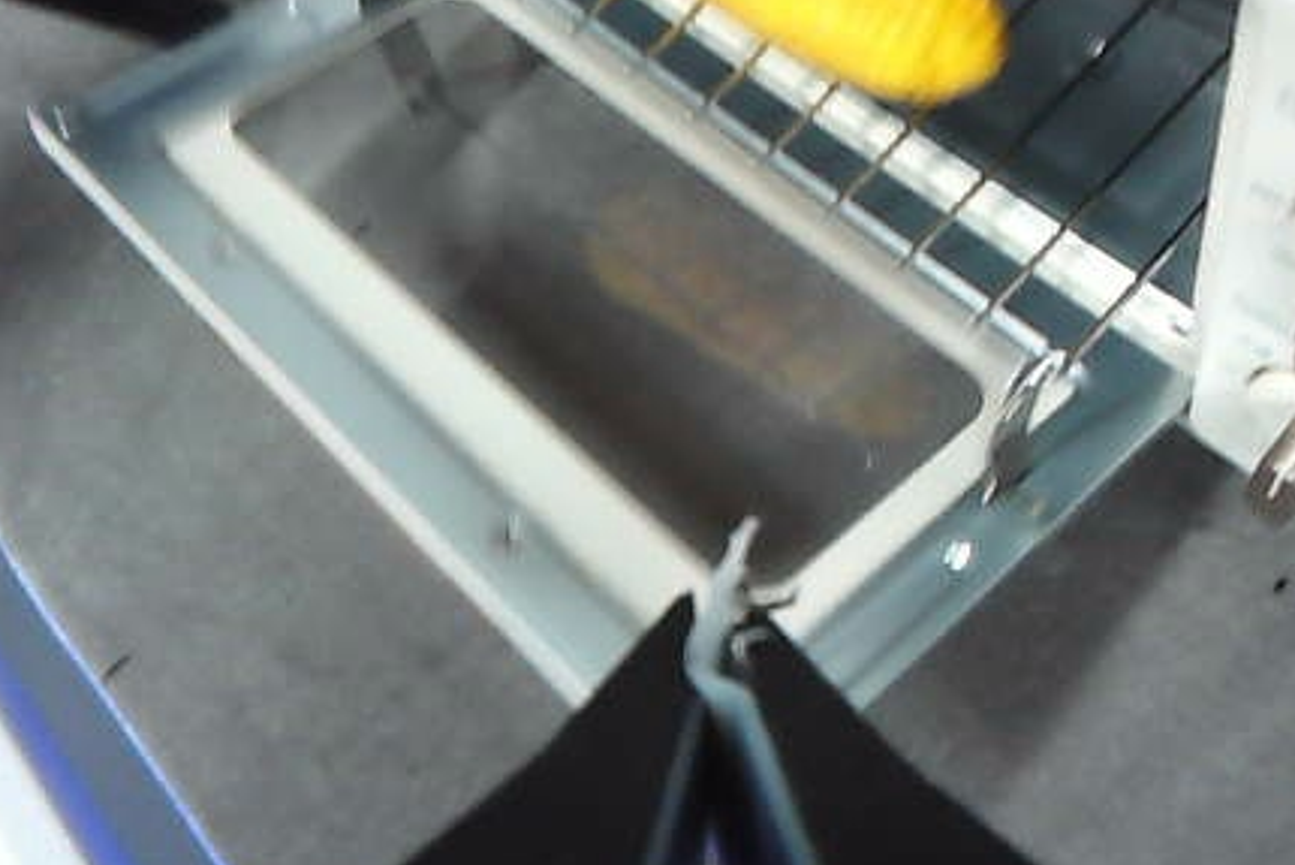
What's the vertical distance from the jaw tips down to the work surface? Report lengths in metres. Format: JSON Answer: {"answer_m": 0.239}
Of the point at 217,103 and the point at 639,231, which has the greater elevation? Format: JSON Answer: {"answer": "point at 217,103"}
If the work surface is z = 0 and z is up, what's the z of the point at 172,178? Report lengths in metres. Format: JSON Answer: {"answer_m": 0.057}
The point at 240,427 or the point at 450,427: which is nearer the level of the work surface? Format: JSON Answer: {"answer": "point at 240,427"}
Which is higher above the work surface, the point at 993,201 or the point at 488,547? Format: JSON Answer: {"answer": "point at 488,547"}
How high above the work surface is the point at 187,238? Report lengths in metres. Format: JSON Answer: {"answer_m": 0.061}
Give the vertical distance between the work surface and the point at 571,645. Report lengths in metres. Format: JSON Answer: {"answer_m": 0.065}
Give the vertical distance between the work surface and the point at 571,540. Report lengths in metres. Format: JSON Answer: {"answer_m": 0.059}
